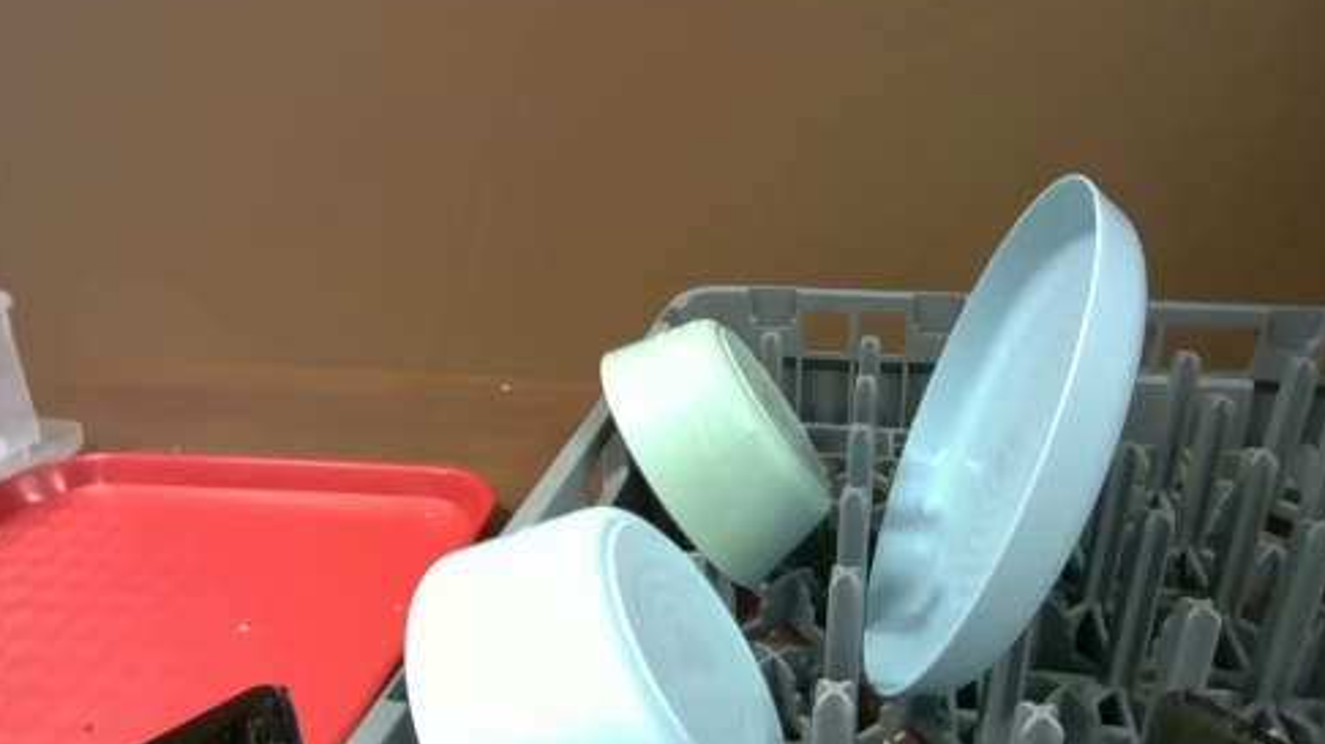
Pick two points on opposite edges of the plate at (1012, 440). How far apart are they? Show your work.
True size: about 15.1 cm
Opposite edges: (909, 690), (1111, 205)
Size in the image = sqrt((1111 - 909)^2 + (690 - 205)^2) = 525 px
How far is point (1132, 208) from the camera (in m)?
0.554
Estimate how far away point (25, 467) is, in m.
0.531
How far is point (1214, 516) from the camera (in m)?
0.434
